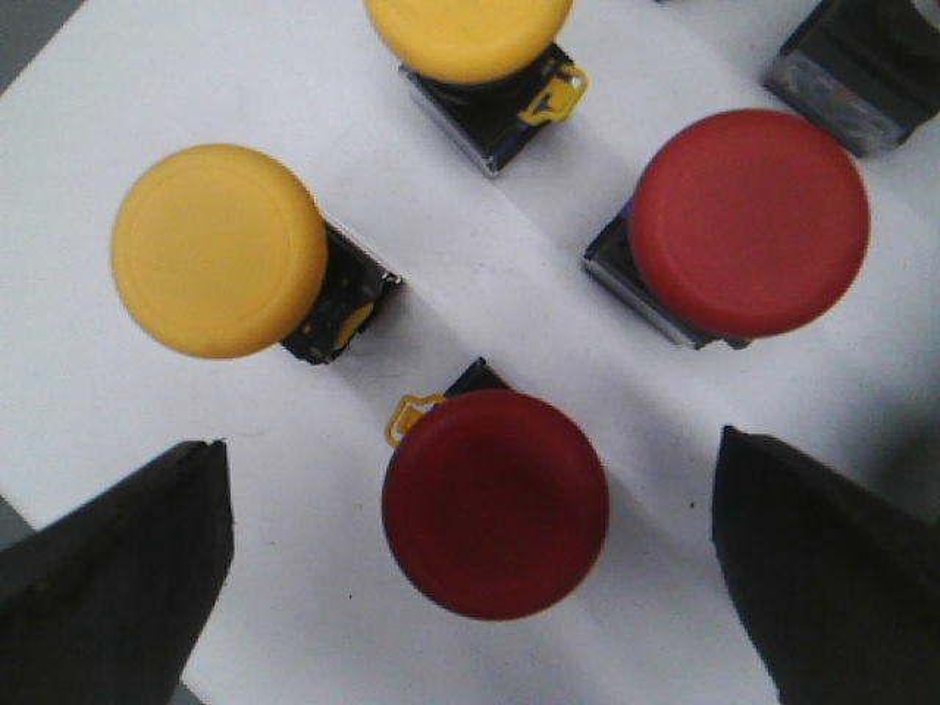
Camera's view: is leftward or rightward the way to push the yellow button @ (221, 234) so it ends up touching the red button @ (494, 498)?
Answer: rightward
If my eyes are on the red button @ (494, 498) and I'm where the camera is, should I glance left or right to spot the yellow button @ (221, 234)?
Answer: left
